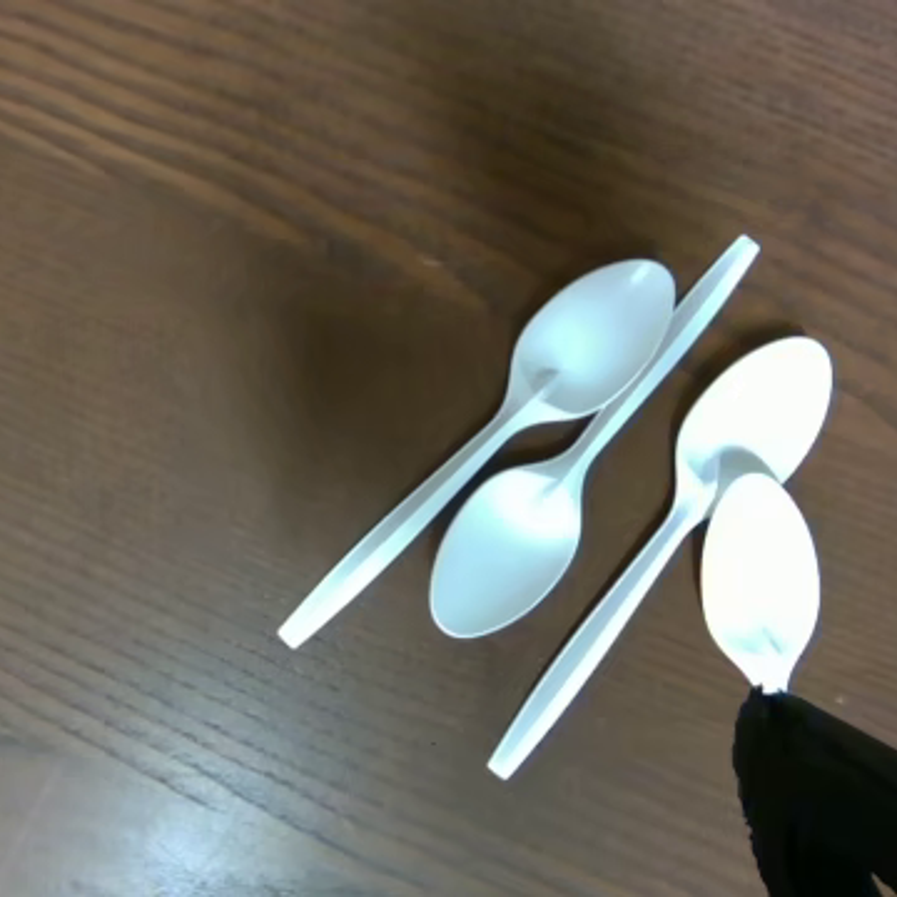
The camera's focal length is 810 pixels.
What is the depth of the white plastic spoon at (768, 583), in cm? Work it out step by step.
Real span ≈ 3.7 cm
Edge pixels: (701, 583), (818, 583)
Span in pixels = 818 − 701 = 117 px
Depth = focal length × real span / span in pixels = 810 × 3.7 / 117 = 25.6 cm
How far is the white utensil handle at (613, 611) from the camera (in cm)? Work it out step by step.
Real span ≈ 10.6 cm
Edge pixels: (494, 773), (692, 504)
Span in pixels = √((692 − 494)² + (773 − 504)²) = 334 px
Depth = focal length × real span / span in pixels = 810 × 10.6 / 334 = 25.7 cm
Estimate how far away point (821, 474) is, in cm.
26.5
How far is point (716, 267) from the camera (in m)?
0.27
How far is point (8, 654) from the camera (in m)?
0.26
